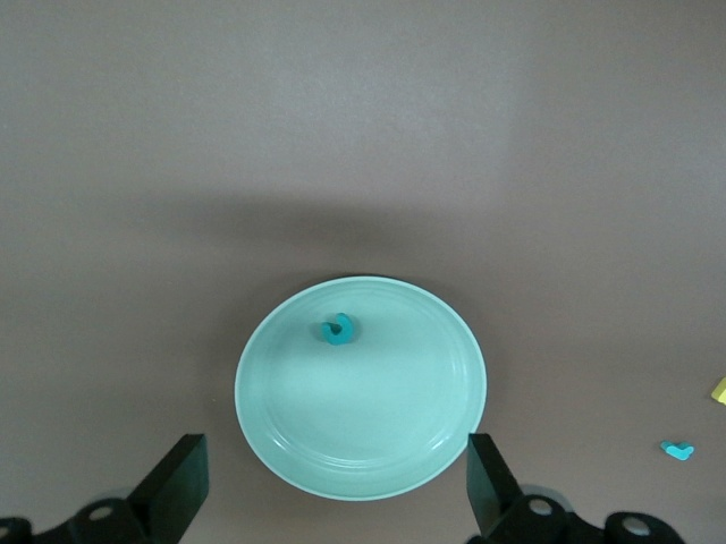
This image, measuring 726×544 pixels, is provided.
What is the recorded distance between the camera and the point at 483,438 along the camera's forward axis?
0.143 metres

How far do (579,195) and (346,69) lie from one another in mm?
201

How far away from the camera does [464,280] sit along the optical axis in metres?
0.354

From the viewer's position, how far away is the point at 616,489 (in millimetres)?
420

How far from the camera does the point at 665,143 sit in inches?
13.23

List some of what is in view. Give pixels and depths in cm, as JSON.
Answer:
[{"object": "green plate", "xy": [374, 453], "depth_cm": 38.1}]

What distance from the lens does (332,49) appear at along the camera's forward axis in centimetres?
30.3

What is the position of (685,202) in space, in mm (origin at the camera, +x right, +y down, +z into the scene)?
(256, -60, 350)

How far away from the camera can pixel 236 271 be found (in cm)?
33.9

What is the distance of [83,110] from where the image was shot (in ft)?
0.989

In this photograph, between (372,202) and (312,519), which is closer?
(372,202)

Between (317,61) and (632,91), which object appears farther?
(632,91)

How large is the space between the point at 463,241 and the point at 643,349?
19.4cm

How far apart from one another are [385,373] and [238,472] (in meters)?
0.160

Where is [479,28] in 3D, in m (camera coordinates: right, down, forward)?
(0.079, -0.174, 0.306)

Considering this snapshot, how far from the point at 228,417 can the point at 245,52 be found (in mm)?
285

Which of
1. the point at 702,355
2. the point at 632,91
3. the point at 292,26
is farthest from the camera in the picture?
the point at 702,355

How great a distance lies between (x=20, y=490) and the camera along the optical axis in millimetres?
375
